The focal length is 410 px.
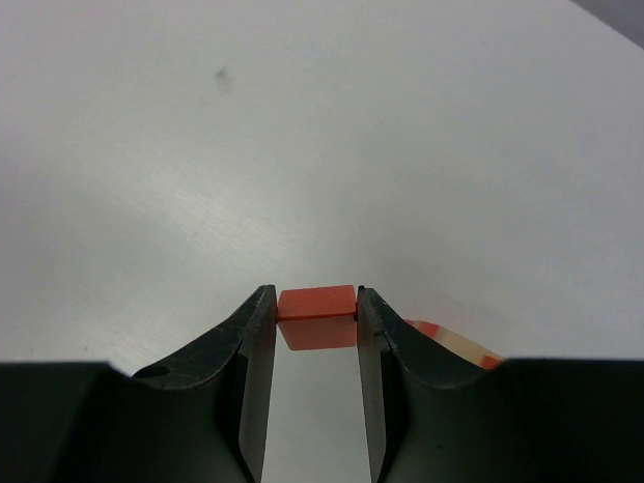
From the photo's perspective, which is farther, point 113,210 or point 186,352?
point 113,210

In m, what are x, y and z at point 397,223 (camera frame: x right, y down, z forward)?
(0.064, -0.015, 0.349)

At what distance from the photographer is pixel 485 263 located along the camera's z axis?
0.35 meters

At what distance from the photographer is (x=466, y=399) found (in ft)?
0.14

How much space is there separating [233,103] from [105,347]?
0.22 m

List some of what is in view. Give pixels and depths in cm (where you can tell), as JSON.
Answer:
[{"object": "wood block tower", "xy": [456, 343]}, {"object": "small bright red cube", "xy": [317, 316], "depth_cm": 15.0}]

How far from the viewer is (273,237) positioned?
1.099 ft

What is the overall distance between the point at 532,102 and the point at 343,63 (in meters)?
0.18

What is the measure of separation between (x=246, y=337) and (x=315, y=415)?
0.847ft

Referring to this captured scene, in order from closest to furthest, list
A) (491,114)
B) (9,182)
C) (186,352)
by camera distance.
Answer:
(186,352) → (9,182) → (491,114)

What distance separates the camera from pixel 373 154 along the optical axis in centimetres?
35.2

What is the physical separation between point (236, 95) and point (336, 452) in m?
0.30

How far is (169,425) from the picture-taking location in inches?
1.99

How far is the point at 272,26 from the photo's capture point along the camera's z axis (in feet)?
1.16

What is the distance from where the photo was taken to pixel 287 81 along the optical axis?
350 millimetres

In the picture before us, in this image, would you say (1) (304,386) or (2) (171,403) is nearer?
(2) (171,403)

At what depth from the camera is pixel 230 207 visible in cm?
33.3

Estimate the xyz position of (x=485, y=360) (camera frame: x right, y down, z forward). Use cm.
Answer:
(9.8, 7.1, 24.6)
